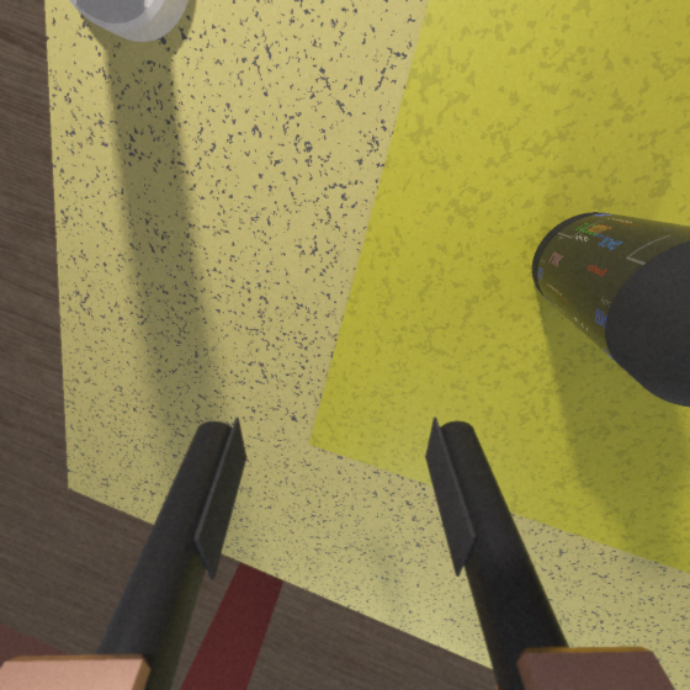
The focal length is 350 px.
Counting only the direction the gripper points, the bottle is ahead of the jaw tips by 46 millimetres.
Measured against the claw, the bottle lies right.
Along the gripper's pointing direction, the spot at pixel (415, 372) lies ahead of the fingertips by 159 millimetres.
